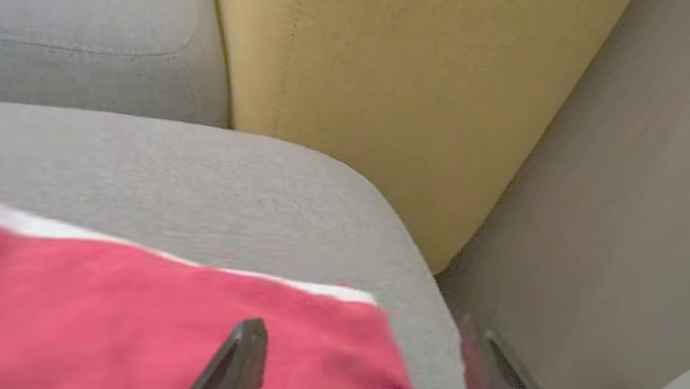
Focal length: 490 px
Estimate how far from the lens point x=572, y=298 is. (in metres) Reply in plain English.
The estimated depth of point x=572, y=298 from the camera is 0.495 m.

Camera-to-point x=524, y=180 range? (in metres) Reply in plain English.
Point x=524, y=180 has a depth from the camera of 0.569 m.

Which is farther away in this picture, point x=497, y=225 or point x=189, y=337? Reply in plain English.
In this photo, of point x=497, y=225 and point x=189, y=337, the more distant one is point x=497, y=225.

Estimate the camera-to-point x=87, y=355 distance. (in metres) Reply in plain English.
The range from the camera to point x=87, y=355 is 0.178 m.

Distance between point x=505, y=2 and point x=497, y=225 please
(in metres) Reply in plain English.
Taking depth into account, point x=505, y=2 and point x=497, y=225 are 0.273 m apart.

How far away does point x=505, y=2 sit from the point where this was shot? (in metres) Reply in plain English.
Seen from the camera, point x=505, y=2 lies at a depth of 0.410 m.

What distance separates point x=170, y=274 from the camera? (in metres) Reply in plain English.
Along the camera's viewing axis, point x=170, y=274 is 0.220 m out.

